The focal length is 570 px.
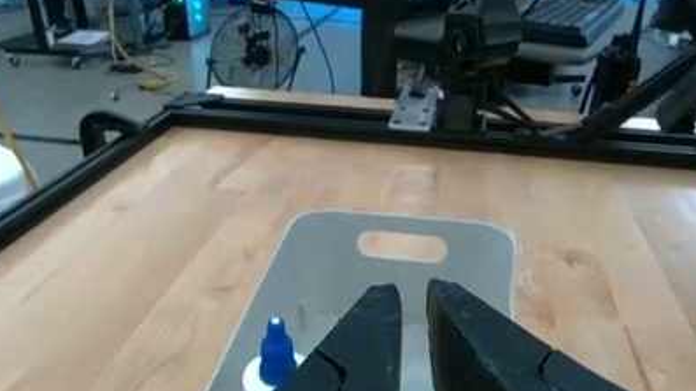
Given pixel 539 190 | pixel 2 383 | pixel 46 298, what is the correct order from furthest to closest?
pixel 539 190 → pixel 46 298 → pixel 2 383

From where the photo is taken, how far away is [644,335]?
384 mm

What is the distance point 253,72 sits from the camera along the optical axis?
11.191 feet

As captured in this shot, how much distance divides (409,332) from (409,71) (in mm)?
725

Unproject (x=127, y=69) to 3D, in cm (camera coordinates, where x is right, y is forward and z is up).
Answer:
(-155.4, 402.4, 89.0)

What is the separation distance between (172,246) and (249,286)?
0.309ft

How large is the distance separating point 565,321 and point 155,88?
3.552 m

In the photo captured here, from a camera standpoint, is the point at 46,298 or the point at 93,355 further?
the point at 46,298

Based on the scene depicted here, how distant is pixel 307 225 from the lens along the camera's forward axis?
1.194ft

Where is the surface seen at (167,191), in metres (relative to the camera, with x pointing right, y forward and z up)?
(-0.182, 0.579, 0.004)

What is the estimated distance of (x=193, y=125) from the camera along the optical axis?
74.2cm

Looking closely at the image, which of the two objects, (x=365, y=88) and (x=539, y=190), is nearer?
(x=539, y=190)

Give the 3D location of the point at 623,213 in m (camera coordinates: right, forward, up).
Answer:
(0.264, 0.539, -0.017)

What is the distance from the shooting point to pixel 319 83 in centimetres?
336.8

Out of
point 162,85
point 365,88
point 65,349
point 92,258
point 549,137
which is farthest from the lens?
point 162,85

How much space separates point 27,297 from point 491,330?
0.432m

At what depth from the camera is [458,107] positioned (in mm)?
677

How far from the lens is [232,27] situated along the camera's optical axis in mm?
3469

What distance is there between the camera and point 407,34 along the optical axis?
1017mm

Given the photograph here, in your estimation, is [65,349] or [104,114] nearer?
[65,349]

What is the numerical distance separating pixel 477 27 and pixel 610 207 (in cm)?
23.2

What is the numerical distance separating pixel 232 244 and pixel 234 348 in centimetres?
23.7

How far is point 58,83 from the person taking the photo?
147.56 inches
